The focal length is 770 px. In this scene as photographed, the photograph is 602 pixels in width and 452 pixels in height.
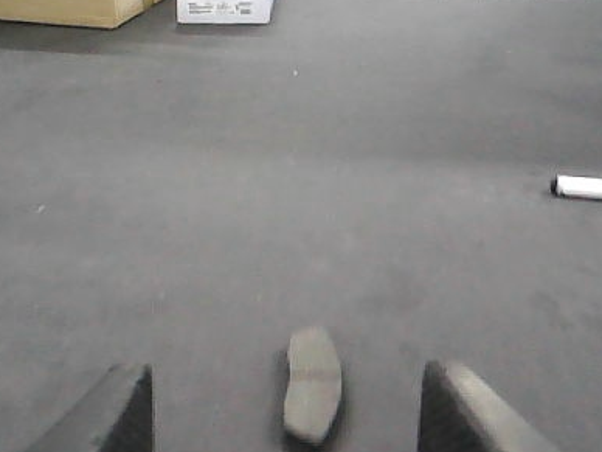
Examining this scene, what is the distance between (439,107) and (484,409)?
81.7 centimetres

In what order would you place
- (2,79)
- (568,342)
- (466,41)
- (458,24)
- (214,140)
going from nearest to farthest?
(568,342) < (214,140) < (2,79) < (466,41) < (458,24)

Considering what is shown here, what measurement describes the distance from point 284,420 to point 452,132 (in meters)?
0.472

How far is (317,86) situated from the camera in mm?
953

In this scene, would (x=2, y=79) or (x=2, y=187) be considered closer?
(x=2, y=187)

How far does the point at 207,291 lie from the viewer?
574 millimetres

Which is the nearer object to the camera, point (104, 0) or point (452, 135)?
point (452, 135)

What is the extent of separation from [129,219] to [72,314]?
0.137 metres

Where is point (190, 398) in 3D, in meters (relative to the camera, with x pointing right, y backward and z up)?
(-0.069, -0.475, -0.107)

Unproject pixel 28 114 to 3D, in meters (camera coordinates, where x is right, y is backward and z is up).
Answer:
(-0.309, -0.872, 0.127)

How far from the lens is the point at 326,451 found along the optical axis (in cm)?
43.9

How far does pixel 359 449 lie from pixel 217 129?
0.473 metres

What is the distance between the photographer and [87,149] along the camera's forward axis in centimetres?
78.9

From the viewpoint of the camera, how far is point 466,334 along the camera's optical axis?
53.3 cm

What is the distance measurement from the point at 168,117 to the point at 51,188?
0.629ft

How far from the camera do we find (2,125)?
845 millimetres

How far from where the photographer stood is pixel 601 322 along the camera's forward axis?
54.7cm

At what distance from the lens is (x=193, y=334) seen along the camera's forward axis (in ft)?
1.734

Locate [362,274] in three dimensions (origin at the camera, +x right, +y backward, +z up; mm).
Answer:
(47, -594, -37)

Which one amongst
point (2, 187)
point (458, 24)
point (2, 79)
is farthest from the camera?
point (458, 24)

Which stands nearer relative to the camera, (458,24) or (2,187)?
(2,187)

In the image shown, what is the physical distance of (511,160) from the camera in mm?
772

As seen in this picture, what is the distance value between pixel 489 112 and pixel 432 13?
16.52 inches
